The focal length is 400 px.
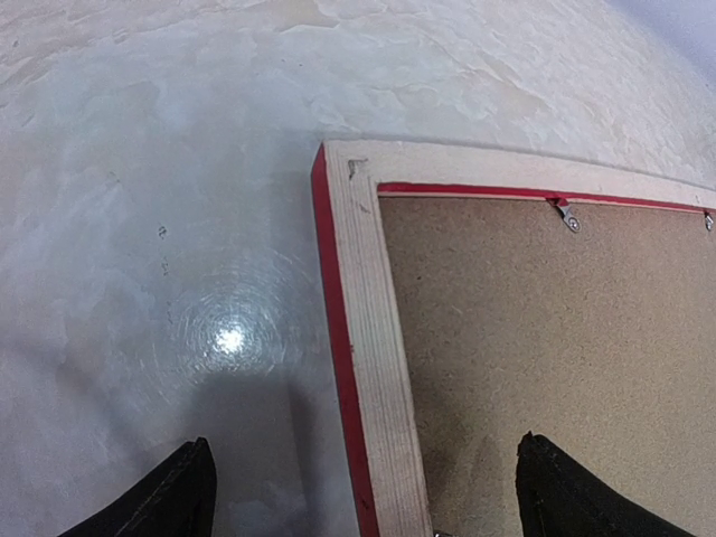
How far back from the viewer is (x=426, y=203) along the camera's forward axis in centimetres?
13.8

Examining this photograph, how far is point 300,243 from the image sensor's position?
12.5cm

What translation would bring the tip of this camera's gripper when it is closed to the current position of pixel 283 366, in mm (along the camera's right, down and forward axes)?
(-23, -22, 18)

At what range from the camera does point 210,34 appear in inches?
5.50

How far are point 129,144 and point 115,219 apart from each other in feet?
0.094

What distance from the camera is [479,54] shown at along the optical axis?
0.608 feet

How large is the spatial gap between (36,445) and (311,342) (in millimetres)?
94

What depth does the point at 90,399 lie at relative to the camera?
0.092 meters

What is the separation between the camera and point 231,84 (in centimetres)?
13.5

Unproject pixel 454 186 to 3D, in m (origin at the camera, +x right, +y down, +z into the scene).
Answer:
(0.033, -0.029, 0.133)

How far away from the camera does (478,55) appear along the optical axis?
0.184 m

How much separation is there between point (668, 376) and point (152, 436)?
0.218 metres

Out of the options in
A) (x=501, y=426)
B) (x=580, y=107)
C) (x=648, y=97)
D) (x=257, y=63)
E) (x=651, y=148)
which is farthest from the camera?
(x=648, y=97)

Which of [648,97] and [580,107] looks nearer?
[580,107]

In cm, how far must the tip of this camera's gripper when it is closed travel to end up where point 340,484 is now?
1.9

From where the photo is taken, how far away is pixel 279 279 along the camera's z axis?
120mm

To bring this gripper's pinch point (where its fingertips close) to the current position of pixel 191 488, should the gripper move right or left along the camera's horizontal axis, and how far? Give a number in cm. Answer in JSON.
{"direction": "left", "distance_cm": 4.1}

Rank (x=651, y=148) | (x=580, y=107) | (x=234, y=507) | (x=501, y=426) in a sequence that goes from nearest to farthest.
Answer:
(x=234, y=507) < (x=501, y=426) < (x=580, y=107) < (x=651, y=148)

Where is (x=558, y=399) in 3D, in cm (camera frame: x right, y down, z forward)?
(7.5, 4.9, 12.9)

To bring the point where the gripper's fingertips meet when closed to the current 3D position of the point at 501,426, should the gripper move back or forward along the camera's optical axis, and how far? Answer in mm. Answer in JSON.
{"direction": "forward", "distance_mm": 27}

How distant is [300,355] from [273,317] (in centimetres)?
1.4

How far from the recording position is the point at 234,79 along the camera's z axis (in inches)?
5.35

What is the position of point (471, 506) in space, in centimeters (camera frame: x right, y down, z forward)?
(3.7, 7.8, 11.0)

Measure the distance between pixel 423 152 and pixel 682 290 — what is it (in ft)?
0.566

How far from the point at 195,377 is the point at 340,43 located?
14.8 cm

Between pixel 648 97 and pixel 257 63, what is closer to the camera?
pixel 257 63

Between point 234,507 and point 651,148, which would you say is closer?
point 234,507
